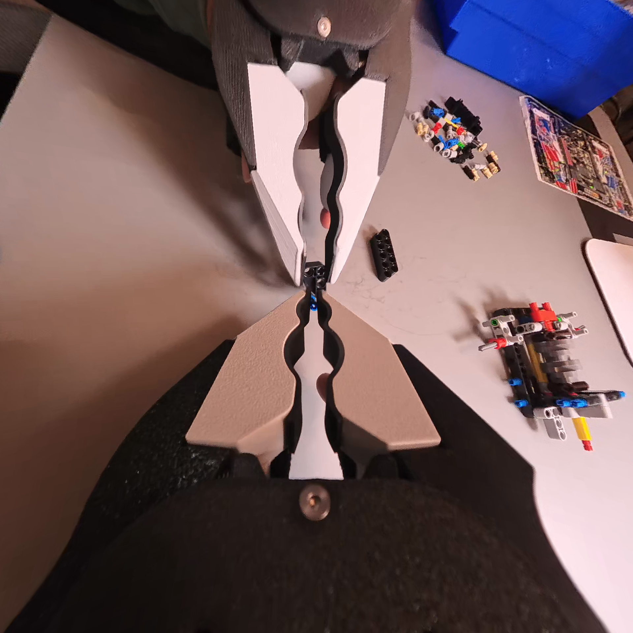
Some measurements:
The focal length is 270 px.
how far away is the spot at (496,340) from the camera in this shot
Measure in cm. 20.4
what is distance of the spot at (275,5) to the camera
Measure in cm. 10.6
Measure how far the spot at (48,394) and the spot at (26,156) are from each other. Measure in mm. 143
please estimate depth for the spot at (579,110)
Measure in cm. 41.6
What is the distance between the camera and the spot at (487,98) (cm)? 35.9
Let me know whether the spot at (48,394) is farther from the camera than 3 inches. Yes
